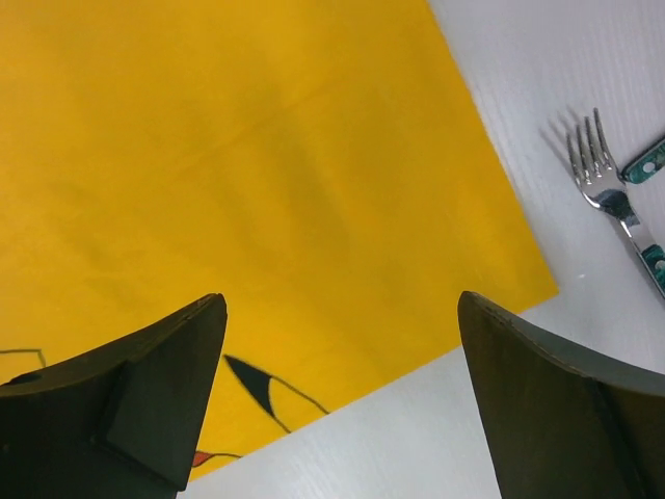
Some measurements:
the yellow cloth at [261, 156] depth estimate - 0.239 meters.
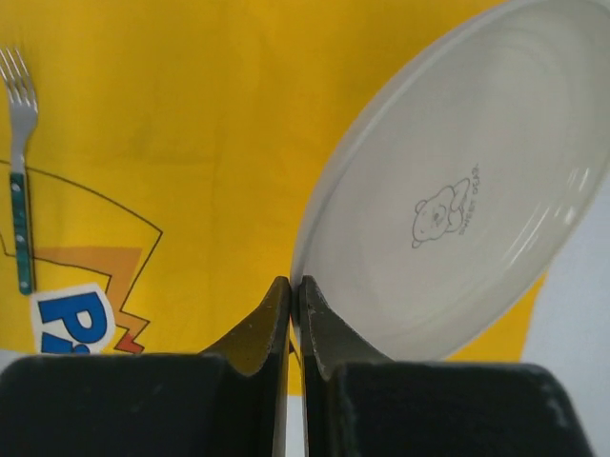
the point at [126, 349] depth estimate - 0.359 meters.
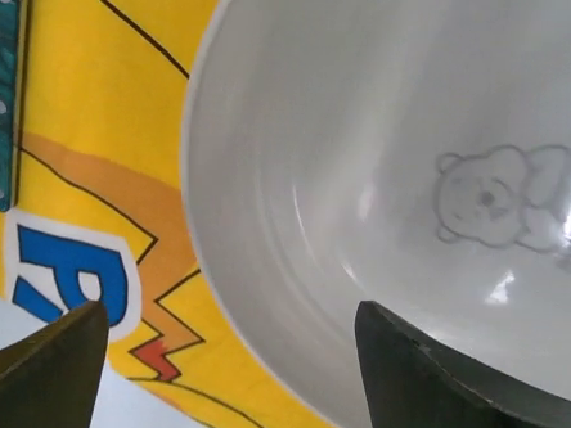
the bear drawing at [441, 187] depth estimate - 0.162 meters.
